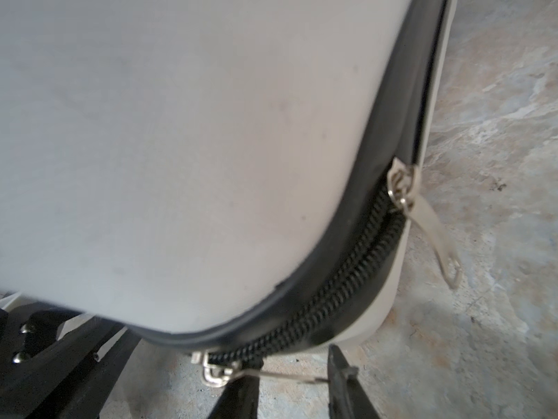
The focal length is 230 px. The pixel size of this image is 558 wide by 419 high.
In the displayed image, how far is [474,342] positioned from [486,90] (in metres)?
0.201

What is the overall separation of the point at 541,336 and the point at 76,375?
26.8 centimetres

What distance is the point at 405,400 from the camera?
0.389 feet

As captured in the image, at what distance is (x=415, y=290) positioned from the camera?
145mm

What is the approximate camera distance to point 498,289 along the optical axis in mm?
126

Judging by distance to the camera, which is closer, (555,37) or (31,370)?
(31,370)

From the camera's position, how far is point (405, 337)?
0.439 feet

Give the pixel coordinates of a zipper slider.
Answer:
(215, 370)

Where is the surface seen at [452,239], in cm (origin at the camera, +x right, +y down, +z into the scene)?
(11.7, 1.9, 15.2)

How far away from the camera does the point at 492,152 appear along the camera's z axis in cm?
17.2

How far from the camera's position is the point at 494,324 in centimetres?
11.9

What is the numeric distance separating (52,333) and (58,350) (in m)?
0.039

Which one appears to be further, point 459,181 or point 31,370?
point 459,181

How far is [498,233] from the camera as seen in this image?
0.142 m

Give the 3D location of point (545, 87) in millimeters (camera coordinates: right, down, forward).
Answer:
(208, -89, 182)

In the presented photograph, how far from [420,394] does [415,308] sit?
0.042 meters

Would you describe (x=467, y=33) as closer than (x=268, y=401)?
No

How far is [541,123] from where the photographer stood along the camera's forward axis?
0.168 meters
